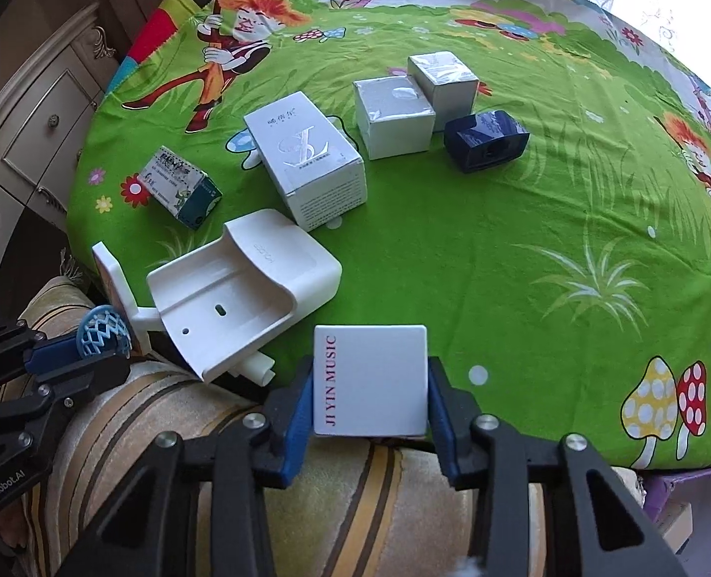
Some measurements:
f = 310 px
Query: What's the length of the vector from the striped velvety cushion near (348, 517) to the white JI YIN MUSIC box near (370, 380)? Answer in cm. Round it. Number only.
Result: 5
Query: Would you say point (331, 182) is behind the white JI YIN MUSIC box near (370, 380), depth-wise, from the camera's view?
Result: yes
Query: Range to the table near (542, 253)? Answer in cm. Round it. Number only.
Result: 15
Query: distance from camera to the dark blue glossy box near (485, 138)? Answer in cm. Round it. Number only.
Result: 15
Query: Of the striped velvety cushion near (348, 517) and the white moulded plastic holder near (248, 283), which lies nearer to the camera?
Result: striped velvety cushion
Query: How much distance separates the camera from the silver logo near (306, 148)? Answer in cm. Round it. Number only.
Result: 14
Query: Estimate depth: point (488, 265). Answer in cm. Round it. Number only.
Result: 15
